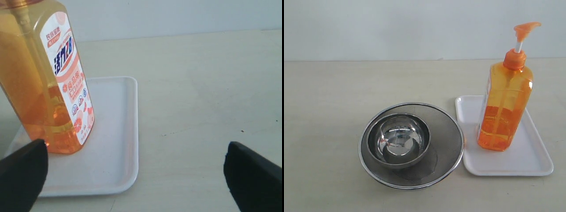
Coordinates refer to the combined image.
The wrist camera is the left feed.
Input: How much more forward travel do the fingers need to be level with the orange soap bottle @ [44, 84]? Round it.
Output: Around 15 cm.
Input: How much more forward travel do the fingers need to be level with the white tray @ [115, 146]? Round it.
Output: Around 19 cm.
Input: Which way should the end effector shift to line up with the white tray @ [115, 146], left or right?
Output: Left.
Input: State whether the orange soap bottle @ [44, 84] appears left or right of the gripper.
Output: Left.
